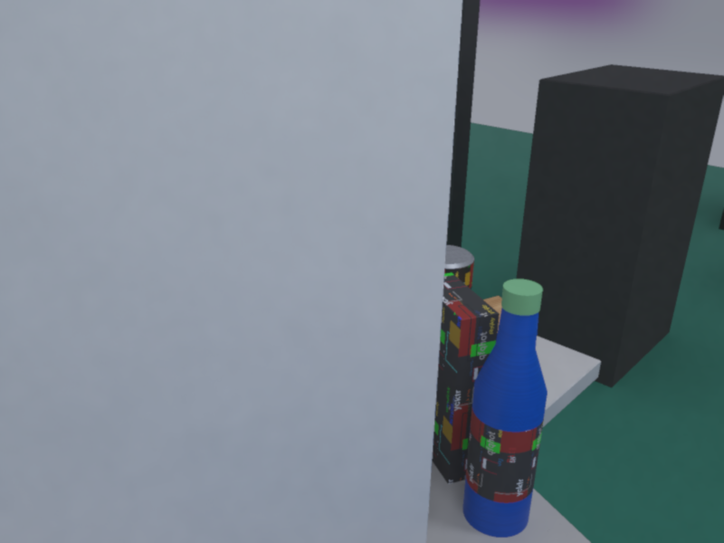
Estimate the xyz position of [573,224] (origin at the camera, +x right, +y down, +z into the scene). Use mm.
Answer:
(647, -143, 2036)

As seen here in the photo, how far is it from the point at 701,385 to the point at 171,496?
2079mm

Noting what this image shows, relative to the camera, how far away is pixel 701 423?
77.09 inches

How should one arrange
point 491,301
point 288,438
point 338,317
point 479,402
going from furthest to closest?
point 491,301 → point 479,402 → point 288,438 → point 338,317

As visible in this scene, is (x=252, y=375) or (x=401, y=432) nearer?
(x=252, y=375)

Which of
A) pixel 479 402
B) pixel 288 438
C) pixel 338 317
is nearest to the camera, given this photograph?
pixel 338 317

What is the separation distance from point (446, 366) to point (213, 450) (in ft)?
0.775

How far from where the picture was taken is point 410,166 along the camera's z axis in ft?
1.370

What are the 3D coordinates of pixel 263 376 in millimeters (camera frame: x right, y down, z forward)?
(-67, 71, 453)

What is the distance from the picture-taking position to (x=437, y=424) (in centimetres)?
65.1

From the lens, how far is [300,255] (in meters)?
0.424

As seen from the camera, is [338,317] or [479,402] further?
[479,402]

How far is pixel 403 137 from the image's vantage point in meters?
0.409

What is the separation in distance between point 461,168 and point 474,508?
6.318 feet

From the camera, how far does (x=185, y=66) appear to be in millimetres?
361

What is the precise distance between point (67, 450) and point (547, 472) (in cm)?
154.3

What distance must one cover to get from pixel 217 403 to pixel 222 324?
0.199ft

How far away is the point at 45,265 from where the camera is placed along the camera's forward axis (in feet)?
1.266

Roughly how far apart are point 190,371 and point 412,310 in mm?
154

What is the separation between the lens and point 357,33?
377mm

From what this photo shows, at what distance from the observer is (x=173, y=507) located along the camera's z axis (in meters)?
0.478

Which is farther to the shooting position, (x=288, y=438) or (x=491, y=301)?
(x=491, y=301)

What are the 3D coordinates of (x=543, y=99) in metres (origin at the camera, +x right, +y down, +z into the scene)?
(0.540, -0.513, 1.980)
